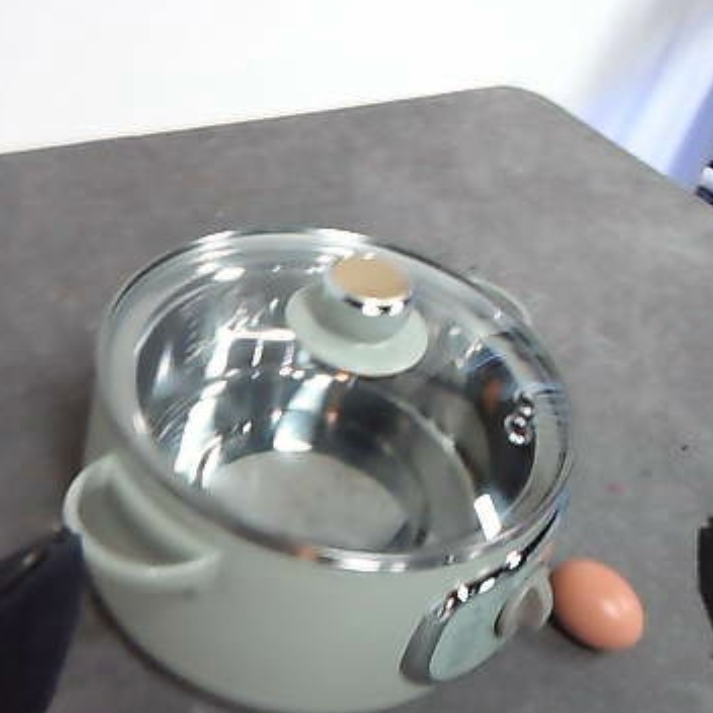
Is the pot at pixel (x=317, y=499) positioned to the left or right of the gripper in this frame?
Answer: Left
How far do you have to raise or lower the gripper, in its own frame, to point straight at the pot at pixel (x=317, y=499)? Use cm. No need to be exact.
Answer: 20 centimetres down
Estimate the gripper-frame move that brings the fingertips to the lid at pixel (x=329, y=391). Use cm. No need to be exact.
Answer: 4 centimetres to the left / 14 centimetres down / 42 centimetres forward
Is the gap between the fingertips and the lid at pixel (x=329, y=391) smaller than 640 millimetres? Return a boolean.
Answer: True
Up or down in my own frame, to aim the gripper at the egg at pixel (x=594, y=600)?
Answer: Down
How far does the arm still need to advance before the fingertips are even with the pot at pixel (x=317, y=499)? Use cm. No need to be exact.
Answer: Around 39 centimetres
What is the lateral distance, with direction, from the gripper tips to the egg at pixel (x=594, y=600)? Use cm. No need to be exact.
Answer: 12 centimetres to the right
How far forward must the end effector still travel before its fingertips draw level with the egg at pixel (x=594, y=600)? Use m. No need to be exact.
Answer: Around 0.33 metres
